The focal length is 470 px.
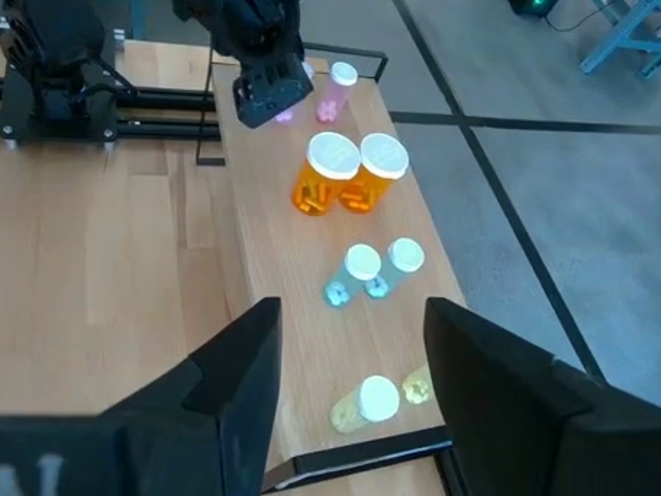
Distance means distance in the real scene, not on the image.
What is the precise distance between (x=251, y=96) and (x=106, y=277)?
0.272 m

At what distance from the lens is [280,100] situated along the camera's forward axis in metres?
0.339

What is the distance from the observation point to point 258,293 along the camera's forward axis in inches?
14.66

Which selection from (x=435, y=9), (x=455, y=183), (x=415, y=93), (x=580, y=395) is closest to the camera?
(x=580, y=395)

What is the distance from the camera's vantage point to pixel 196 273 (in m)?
0.524

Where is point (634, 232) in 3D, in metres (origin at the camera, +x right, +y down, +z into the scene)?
(1.423, -0.072, 2.268)

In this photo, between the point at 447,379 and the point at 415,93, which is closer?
the point at 447,379

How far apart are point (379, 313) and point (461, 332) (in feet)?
1.038

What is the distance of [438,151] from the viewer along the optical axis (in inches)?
83.85

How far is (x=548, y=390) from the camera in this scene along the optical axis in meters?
0.066

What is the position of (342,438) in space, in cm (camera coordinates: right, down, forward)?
(0.8, 13.5, 33.4)

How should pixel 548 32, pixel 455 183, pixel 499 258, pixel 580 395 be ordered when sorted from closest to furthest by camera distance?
pixel 580 395 → pixel 499 258 → pixel 455 183 → pixel 548 32

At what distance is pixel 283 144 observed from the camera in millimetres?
469

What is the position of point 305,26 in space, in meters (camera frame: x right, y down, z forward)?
(-0.129, -1.104, 2.315)

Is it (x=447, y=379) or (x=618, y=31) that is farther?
(x=618, y=31)

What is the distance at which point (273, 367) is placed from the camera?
9.0cm

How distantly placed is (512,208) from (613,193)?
0.687 metres

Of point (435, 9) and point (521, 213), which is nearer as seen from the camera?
point (521, 213)

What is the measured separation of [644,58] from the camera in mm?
3345

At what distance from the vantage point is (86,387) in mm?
425

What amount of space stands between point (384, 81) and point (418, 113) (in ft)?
0.785

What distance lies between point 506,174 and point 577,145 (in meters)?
0.602

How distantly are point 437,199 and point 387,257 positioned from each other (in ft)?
5.389
